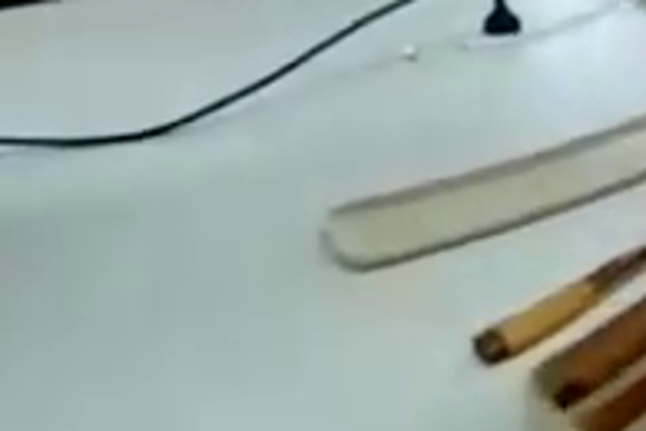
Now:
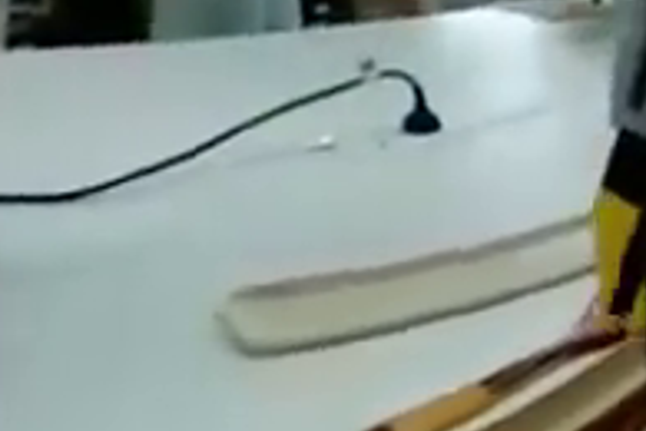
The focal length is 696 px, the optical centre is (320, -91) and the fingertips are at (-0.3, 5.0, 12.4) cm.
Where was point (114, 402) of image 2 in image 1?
[217, 330]
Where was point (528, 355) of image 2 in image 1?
[633, 247]
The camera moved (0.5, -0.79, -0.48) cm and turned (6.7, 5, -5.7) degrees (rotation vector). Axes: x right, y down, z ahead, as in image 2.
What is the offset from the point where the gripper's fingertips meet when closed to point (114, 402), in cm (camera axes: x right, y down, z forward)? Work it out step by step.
In image 1: (217, 330)
Lens distortion: too large to triangulate
Estimated depth ≈ 22.9 cm
Right of the camera ≈ -8.7 cm
Down from the camera ≈ 20.7 cm
Offset = (right, down, depth) - fingertips = (-8.7, 20.7, 22.9) - (-0.3, 5.0, 12.4) = (-8.4, 15.7, 10.5) cm
If I closed now, would that point be between the fingertips? no
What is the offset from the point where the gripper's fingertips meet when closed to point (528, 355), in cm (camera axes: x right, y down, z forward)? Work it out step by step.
In image 1: (633, 247)
Lens distortion: too large to triangulate
Estimated depth ≈ 25.9 cm
Right of the camera ≈ 9.4 cm
Down from the camera ≈ 20.3 cm
Offset = (right, down, depth) - fingertips = (9.4, 20.3, 25.9) - (-0.3, 5.0, 12.4) = (9.7, 15.3, 13.5) cm
If I closed now, would that point be between the fingertips? no
